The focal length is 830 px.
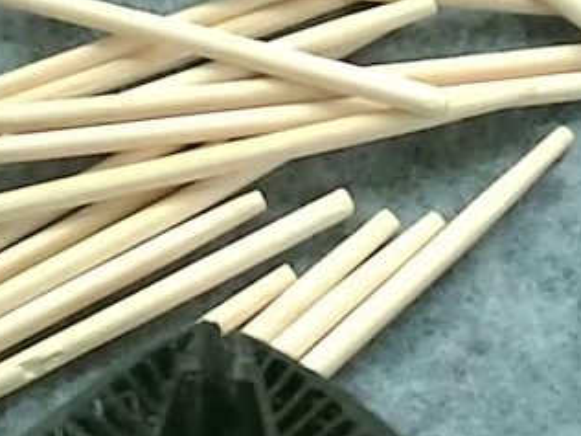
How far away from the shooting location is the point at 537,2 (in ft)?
0.544

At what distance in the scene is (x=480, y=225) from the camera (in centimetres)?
15.2

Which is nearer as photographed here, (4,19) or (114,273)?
(114,273)

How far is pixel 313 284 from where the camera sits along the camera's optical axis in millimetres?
151

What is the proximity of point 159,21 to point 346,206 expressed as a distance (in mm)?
53

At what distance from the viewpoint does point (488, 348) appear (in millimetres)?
149

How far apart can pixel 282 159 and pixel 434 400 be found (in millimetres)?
52

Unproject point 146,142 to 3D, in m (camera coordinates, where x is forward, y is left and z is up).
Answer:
(0.161, 0.028, 0.015)

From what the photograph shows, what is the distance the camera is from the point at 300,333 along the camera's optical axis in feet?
0.484

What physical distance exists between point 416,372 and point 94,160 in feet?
0.247

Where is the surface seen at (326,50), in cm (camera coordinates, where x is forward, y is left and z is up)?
(16.6, -0.7, 3.4)

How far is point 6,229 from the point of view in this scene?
15.9 centimetres

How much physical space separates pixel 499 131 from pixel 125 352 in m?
0.083

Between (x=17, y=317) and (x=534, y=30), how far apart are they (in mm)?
115

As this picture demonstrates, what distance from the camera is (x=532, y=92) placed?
159mm

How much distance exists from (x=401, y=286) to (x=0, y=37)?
0.100 m

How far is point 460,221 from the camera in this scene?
15.2 cm

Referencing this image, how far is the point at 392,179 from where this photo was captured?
160 millimetres

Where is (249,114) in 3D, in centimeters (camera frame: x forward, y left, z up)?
(16.0, 0.8, 2.0)

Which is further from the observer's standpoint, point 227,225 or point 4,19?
point 4,19

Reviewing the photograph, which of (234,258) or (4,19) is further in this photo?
(4,19)
